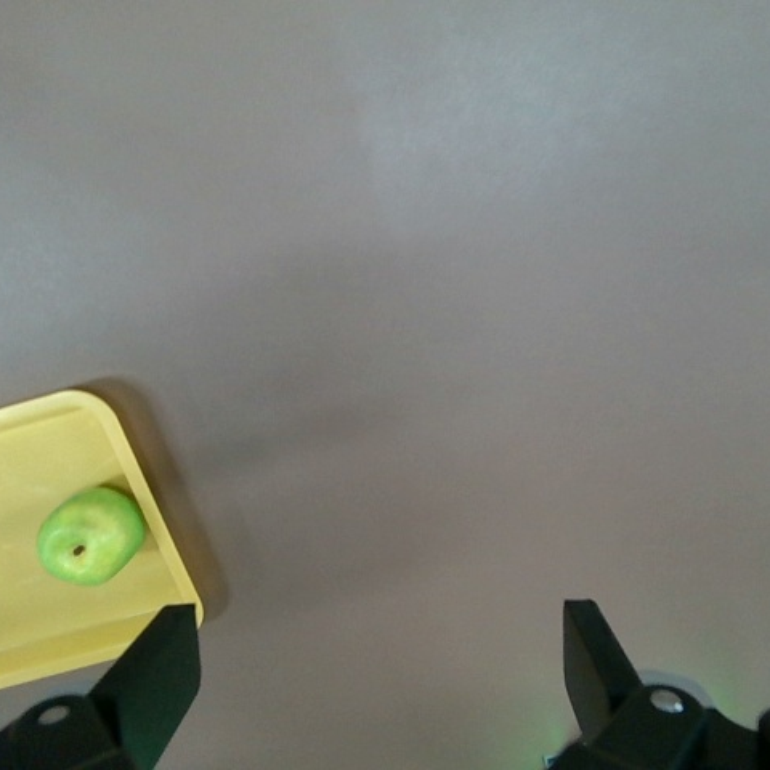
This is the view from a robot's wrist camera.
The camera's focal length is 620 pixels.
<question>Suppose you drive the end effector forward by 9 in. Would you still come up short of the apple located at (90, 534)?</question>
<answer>yes</answer>
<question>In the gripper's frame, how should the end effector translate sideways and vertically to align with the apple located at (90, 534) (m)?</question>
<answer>left 0.262, down 0.103</answer>
